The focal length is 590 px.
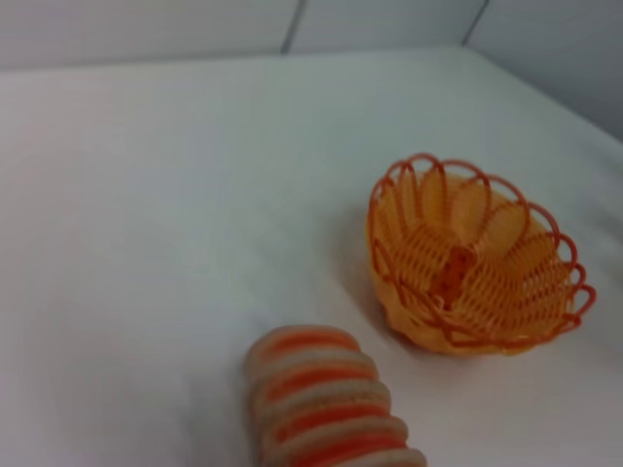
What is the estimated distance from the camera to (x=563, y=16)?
79.8 cm

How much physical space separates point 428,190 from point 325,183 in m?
0.07

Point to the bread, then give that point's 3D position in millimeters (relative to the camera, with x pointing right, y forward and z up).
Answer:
(326, 408), at (8, 225, -65)

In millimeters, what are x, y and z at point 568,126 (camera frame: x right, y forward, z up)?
(333, 757, 139)

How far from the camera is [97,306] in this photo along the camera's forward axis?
26.7 cm

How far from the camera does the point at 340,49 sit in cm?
65.4

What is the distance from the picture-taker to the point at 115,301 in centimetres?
27.3

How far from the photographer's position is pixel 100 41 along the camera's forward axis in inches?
16.77

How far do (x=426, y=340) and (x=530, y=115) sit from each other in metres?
0.53

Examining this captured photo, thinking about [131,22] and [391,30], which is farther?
[391,30]

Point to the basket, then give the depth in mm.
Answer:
[466, 272], 374 mm

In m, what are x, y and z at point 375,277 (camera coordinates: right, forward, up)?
(0.036, 0.304, -0.021)

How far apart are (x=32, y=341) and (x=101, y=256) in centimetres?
6.0

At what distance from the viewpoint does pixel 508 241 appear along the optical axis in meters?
0.41

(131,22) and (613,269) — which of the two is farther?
(613,269)

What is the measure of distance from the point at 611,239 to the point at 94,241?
17.54 inches

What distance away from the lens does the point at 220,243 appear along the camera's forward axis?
0.33m

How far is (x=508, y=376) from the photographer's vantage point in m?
0.34

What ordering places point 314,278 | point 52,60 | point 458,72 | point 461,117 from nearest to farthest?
point 314,278 → point 52,60 → point 461,117 → point 458,72
